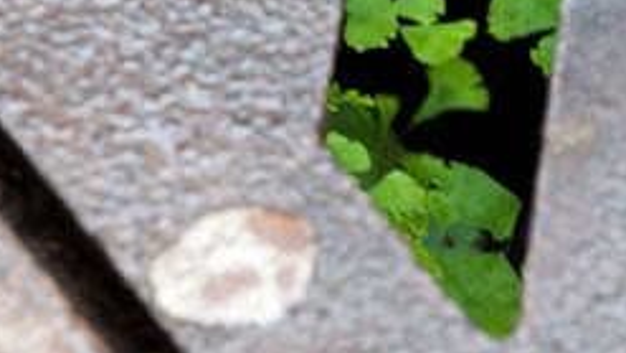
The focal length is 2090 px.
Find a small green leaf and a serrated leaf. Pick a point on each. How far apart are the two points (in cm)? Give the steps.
Small green leaf: pixel (470, 199), depth ~ 30.4 cm
Serrated leaf: pixel (477, 285), depth ~ 28.9 cm
Gap in the image plane ~ 1.0 cm
Depth gap = 30.4 - 28.9 = 1.5 cm
Straight-line distance = sqrt(gap in the image plane**2 + depth gap**2) = sqrt(1.0**2 + 1.5**2) = 1.8 cm
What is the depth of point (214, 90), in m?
0.235
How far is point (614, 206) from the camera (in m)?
0.236
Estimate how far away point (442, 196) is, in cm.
30.3
